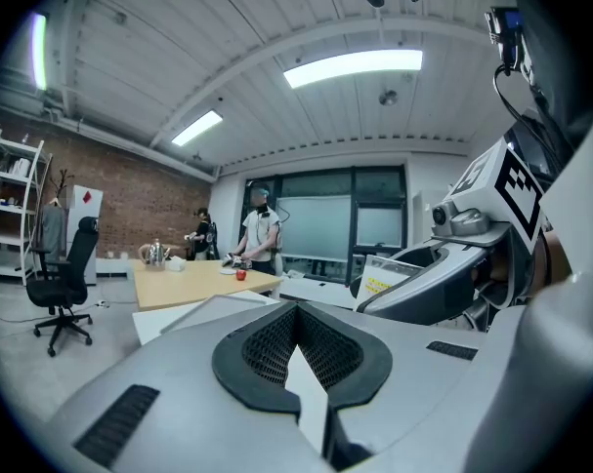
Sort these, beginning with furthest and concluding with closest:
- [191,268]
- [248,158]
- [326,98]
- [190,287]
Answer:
1. [248,158]
2. [326,98]
3. [191,268]
4. [190,287]

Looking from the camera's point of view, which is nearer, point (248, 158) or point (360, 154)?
point (360, 154)

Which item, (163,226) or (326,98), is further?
(163,226)

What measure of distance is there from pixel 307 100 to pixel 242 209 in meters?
2.754

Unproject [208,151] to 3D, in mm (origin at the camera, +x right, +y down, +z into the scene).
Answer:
(-1985, -1904, 2739)

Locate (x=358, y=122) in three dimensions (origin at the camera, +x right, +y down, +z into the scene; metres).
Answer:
(0.923, -1.691, 1.758)

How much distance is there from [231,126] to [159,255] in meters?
2.296

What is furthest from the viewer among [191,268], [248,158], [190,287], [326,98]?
[248,158]

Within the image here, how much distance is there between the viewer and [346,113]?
1629 mm

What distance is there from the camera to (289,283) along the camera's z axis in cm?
254.9

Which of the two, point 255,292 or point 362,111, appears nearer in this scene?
point 255,292

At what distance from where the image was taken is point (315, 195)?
2.959 metres

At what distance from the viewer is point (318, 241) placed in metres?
2.838

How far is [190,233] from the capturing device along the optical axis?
3312 mm

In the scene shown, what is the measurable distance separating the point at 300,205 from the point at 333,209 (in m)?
0.702

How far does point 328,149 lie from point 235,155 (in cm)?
207.2

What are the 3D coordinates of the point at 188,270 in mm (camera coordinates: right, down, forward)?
(-884, 289, 1039)

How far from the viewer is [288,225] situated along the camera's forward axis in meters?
3.102

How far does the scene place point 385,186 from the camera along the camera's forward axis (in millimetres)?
2409

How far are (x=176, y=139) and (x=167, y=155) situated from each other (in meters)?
1.286

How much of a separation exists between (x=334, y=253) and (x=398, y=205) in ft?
4.668

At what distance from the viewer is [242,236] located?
353.7cm

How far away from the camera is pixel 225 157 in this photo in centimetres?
303.9
